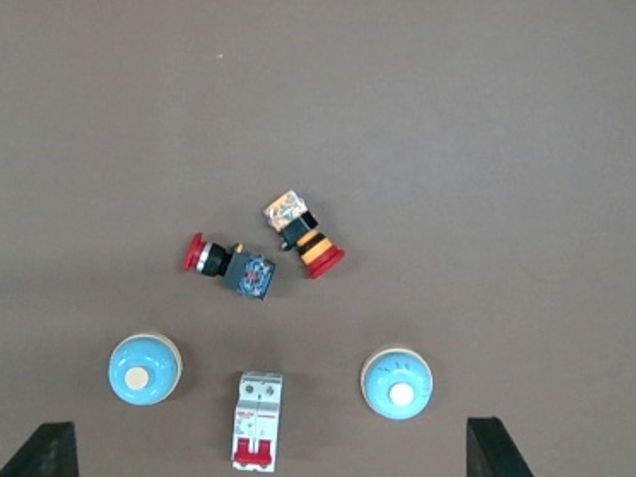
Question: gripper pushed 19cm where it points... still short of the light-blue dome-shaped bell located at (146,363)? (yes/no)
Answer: yes

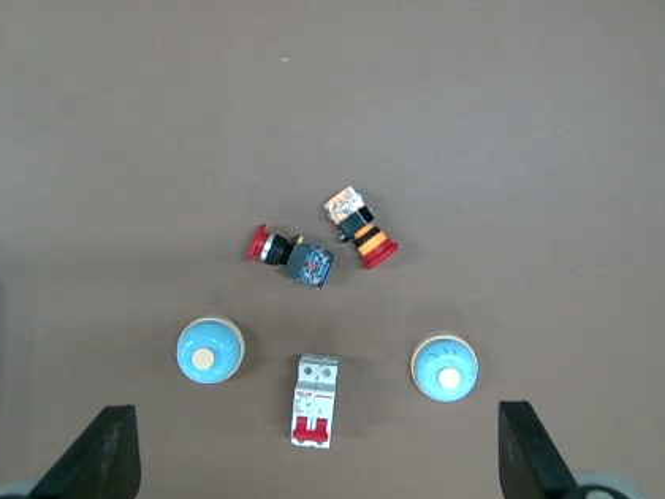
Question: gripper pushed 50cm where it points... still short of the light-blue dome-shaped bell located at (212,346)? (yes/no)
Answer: no

